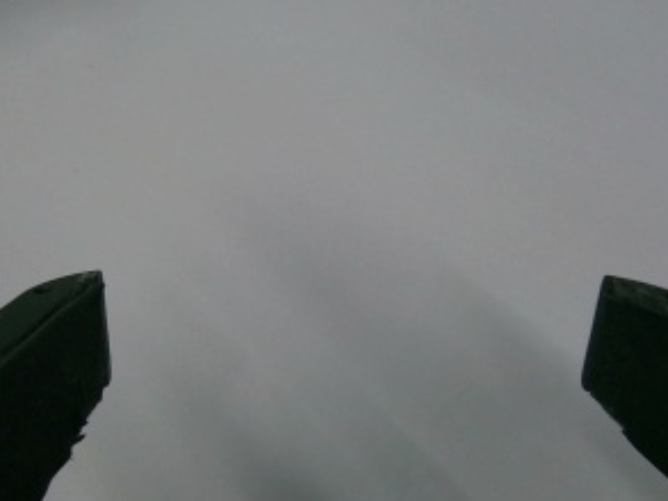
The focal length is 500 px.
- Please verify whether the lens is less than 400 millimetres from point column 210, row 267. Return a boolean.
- True
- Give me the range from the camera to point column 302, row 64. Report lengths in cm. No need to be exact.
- 24 centimetres.
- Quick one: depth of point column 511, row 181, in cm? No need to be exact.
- About 20 centimetres from the camera.
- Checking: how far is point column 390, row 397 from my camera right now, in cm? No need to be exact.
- About 14 centimetres from the camera.
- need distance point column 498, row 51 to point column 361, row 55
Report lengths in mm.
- It comes to 69 millimetres.
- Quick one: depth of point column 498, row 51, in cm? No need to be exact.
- 25 centimetres, roughly.
